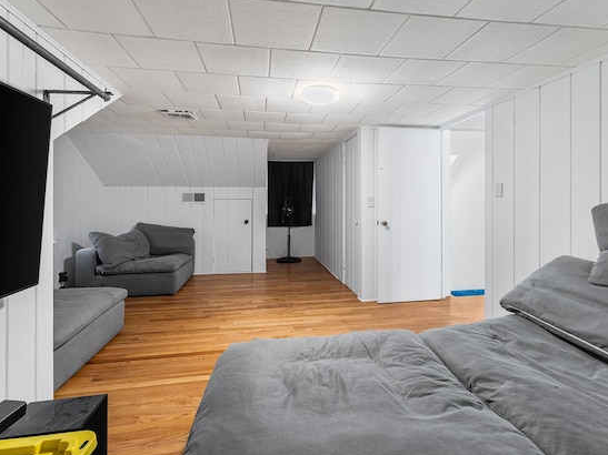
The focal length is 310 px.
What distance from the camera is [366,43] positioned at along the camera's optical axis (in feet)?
6.33

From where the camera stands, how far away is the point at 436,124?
13.3 feet

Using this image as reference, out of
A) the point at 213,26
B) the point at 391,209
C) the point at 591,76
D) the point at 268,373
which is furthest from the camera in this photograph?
the point at 391,209

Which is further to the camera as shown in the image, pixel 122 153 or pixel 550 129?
pixel 122 153

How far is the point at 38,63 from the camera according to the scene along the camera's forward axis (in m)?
1.74

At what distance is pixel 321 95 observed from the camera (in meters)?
2.68

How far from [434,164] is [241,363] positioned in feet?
12.7

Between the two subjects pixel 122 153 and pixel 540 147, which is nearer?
pixel 540 147

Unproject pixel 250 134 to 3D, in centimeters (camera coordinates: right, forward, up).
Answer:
(-79, 461, 138)

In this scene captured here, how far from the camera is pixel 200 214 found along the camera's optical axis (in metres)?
5.82

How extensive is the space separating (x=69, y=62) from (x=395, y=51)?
222cm

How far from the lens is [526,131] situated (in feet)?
8.83

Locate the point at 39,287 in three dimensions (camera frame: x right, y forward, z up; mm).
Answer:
(-1454, 1746, -333)

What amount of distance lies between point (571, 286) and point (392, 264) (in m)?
2.71

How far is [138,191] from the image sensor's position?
5.56 meters

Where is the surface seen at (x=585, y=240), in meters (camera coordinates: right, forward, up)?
(2.07, 2.22, -0.09)

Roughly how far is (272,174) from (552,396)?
6623 millimetres

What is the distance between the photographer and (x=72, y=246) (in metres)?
4.53

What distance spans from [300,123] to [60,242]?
3.57 m

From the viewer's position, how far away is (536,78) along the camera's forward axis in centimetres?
245

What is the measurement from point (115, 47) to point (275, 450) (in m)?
2.43

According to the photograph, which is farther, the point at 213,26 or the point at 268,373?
the point at 213,26

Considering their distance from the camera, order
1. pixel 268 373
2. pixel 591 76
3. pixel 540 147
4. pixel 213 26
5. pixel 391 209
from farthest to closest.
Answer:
pixel 391 209 > pixel 540 147 > pixel 591 76 > pixel 213 26 > pixel 268 373
